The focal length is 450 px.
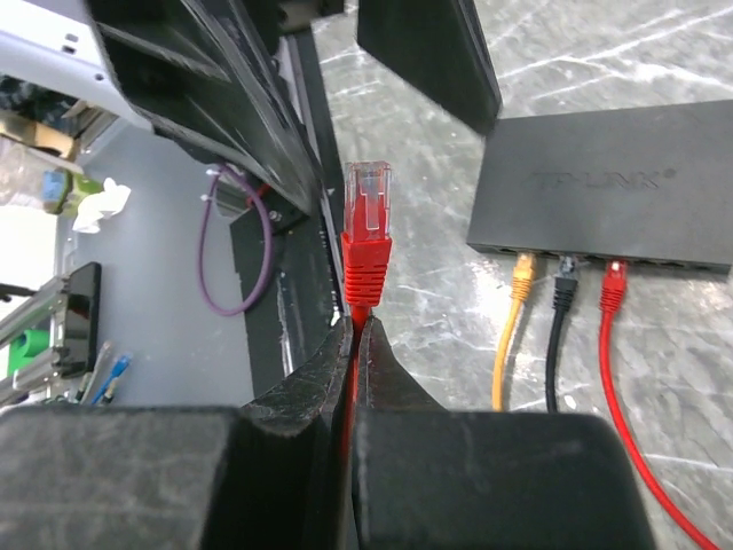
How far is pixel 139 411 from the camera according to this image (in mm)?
34

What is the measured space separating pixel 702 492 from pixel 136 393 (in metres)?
0.58

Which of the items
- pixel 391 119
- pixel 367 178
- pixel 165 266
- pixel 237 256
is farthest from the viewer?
pixel 165 266

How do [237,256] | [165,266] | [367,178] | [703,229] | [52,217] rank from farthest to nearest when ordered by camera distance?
[52,217] > [165,266] > [237,256] > [703,229] > [367,178]

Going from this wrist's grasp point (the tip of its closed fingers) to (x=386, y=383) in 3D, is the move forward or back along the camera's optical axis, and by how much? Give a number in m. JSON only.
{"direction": "back", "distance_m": 0.059}

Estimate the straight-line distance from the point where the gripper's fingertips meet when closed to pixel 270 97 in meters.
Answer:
0.08

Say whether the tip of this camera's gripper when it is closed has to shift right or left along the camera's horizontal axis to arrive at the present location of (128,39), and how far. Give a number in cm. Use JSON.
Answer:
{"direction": "left", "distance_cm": 6.6}

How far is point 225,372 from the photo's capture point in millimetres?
480

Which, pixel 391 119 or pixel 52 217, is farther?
pixel 52 217

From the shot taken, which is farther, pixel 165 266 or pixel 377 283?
pixel 165 266

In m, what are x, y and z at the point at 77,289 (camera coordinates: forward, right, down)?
(0.687, -0.458, 0.026)

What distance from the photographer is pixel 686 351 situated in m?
0.27

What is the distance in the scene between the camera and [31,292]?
0.77 meters

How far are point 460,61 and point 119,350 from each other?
62.1cm

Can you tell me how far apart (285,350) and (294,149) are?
0.35 meters

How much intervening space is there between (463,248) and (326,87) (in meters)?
0.26

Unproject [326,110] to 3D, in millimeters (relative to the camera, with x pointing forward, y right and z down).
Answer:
(489, -52, -176)

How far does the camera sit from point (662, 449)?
0.860ft

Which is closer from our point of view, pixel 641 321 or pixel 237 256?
pixel 641 321

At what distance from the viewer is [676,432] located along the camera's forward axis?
260 millimetres

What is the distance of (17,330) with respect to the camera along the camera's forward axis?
0.77 m

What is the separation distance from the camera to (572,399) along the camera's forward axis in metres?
0.29

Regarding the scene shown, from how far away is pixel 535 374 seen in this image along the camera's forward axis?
0.31 meters

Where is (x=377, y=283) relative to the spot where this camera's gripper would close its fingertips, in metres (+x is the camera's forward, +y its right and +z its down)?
(-0.014, 0.006, -0.015)

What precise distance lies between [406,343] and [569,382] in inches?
5.07

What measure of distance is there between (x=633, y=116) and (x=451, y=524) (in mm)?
327

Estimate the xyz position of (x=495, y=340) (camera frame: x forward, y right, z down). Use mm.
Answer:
(332, 89, 50)
